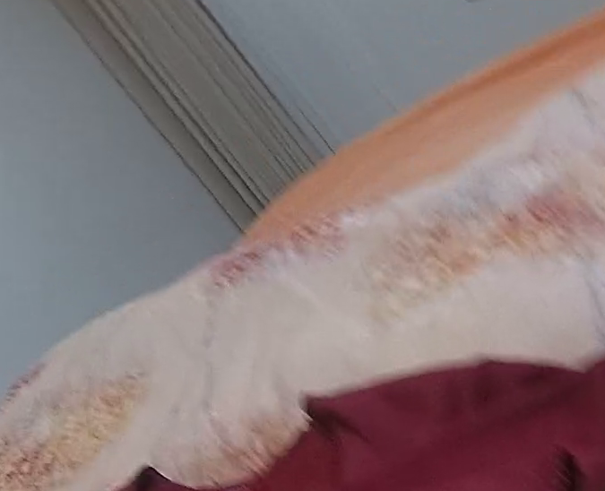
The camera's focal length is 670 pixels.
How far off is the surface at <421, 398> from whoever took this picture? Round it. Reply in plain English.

29 centimetres.

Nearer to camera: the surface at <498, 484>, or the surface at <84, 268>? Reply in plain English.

The surface at <498, 484> is the nearer one.

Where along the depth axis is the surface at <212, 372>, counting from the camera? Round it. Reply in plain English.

About 53 centimetres from the camera.

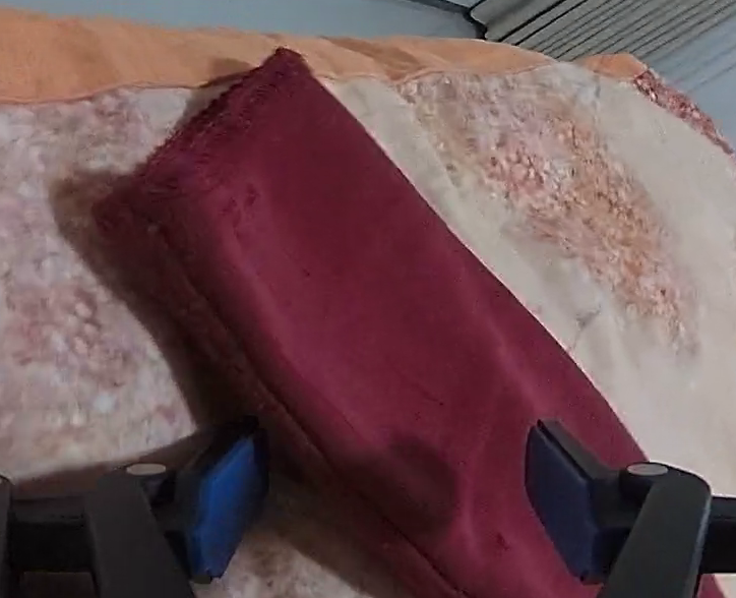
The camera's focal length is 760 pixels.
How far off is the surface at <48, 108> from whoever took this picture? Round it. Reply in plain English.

13 centimetres.

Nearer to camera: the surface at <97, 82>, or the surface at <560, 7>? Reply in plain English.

The surface at <97, 82> is the nearer one.

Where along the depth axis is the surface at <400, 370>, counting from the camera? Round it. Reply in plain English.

About 16 centimetres from the camera.

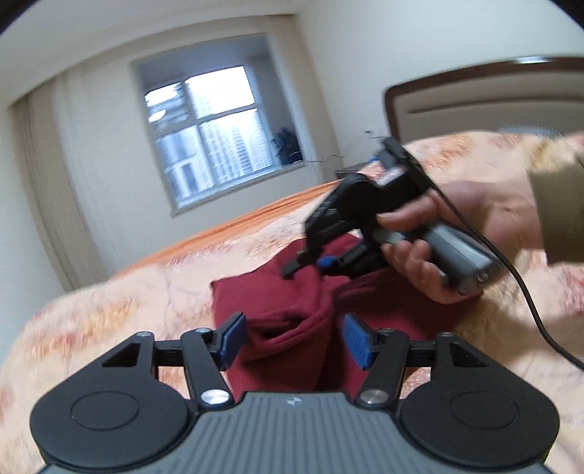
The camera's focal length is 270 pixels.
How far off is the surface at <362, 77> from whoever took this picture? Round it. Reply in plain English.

207 centimetres.

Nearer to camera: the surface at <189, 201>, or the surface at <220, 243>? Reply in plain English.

The surface at <220, 243> is the nearer one.

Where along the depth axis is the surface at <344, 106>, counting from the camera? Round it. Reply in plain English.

About 251 centimetres from the camera.

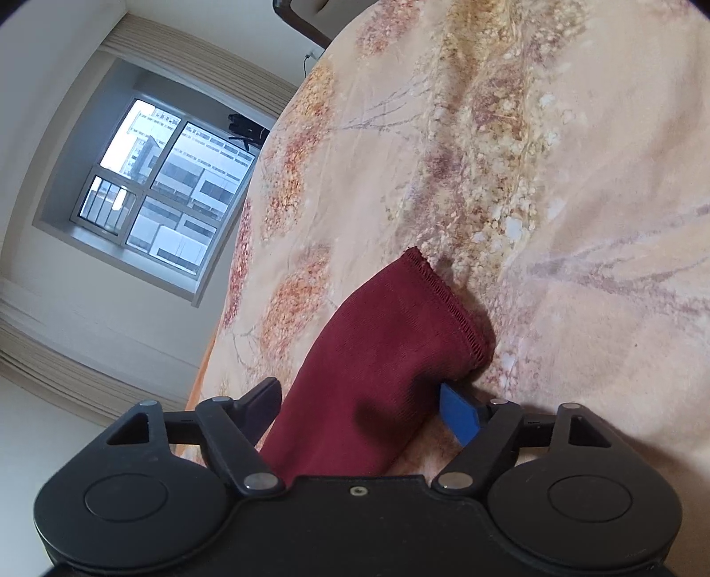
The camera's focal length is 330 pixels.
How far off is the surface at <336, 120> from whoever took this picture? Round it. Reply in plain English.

38 centimetres.

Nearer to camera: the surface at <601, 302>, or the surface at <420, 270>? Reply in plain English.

The surface at <601, 302> is the nearer one.

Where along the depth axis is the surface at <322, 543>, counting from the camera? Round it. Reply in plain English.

About 4 centimetres from the camera.

